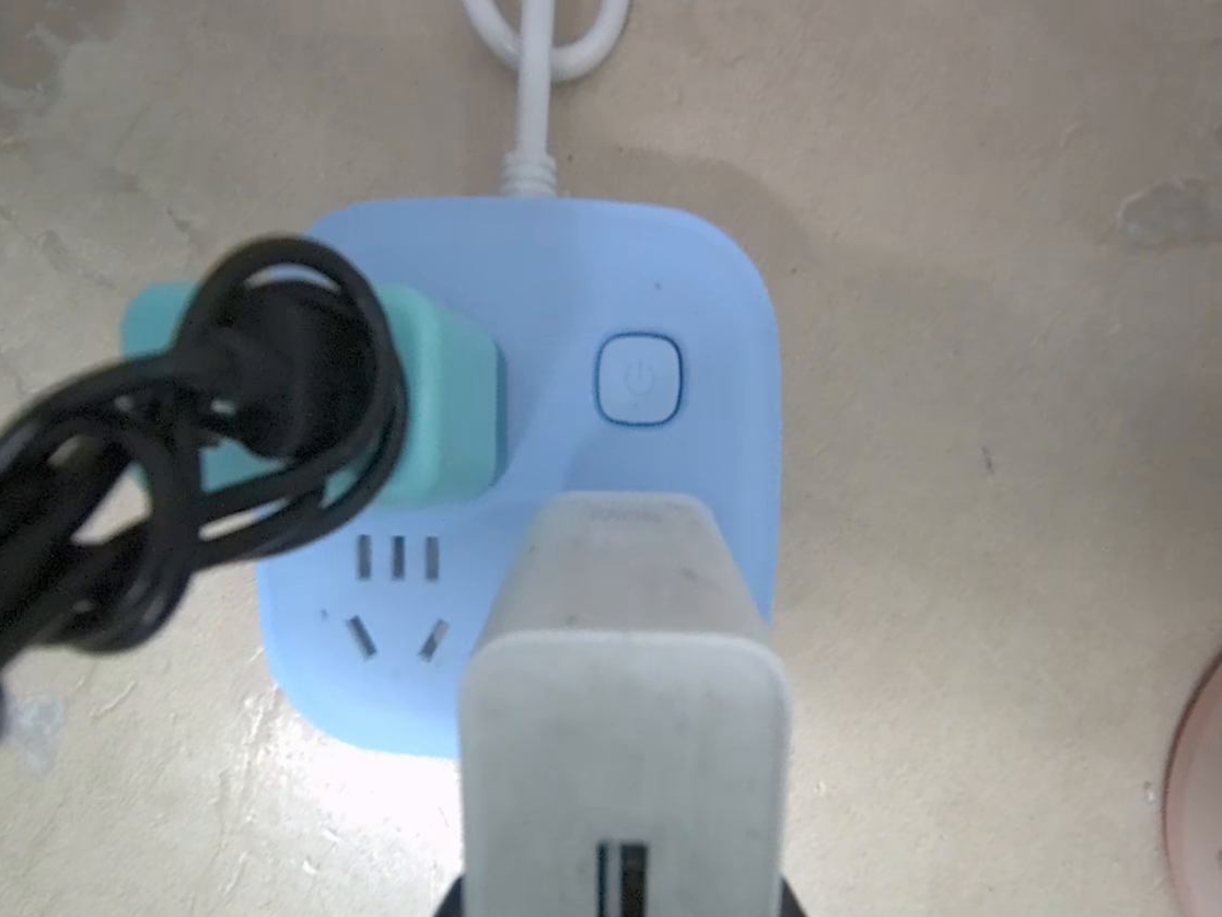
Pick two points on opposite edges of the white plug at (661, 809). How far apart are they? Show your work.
True span ≈ 3.1 cm
Edges: (463, 809), (782, 809)
Span in pixels = 782 − 463 = 319 px
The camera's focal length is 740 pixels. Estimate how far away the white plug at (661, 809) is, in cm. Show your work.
Distance from the camera = focal length × true span / span in pixels = 740 × 3.1 / 319 = 7.2 cm
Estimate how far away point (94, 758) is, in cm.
17.5
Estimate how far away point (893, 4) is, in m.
0.159
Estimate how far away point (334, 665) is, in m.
0.143
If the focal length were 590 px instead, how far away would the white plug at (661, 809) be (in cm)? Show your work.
Distance from the camera = focal length × true span / span in pixels = 590 × 3.1 / 319 = 5.7 cm
